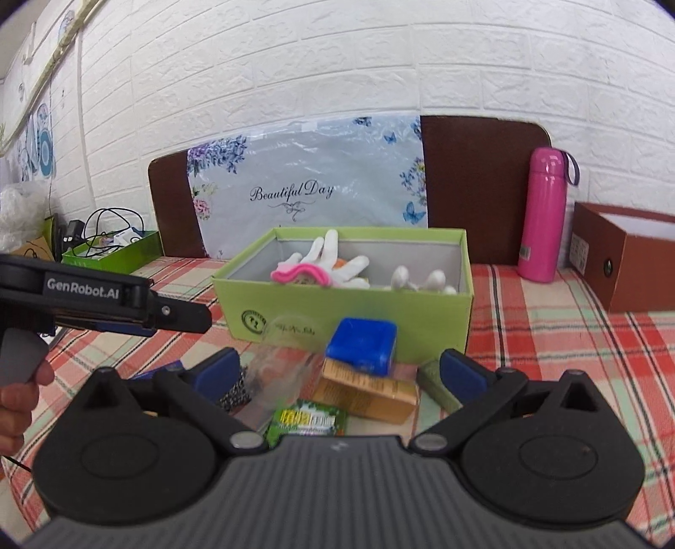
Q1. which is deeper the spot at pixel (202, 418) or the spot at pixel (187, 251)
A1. spot at pixel (187, 251)

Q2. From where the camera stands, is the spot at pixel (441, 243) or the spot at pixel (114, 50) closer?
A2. spot at pixel (441, 243)

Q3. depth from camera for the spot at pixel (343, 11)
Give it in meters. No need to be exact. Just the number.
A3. 0.40

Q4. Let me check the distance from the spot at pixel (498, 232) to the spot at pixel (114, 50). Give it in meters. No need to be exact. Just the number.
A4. 1.08

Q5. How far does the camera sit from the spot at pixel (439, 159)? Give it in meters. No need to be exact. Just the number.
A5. 0.45

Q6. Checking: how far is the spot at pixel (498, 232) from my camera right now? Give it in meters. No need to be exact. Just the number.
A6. 0.46

